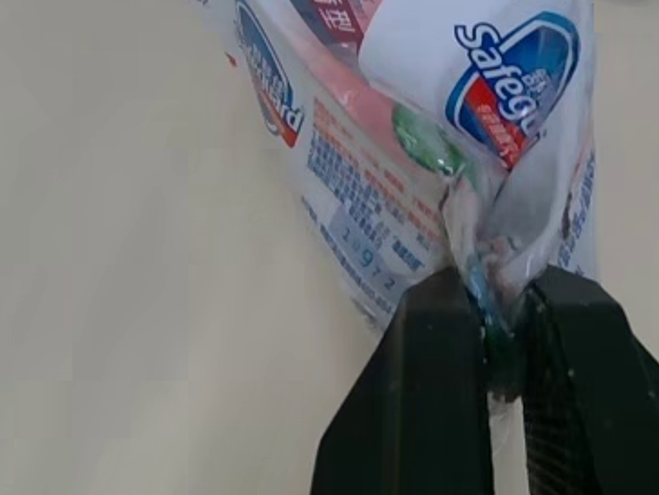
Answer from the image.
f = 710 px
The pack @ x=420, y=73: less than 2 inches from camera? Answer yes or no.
No.
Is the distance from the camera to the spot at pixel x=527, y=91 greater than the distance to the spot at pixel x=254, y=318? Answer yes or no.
No.
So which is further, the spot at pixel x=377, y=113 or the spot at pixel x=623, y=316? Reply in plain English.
Probably the spot at pixel x=377, y=113.
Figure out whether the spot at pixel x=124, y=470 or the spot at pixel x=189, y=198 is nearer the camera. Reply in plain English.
The spot at pixel x=124, y=470, I think.
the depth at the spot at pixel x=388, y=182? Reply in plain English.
It's about 4.0 inches away.
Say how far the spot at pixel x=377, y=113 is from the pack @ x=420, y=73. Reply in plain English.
Best guess: 0.3 inches.
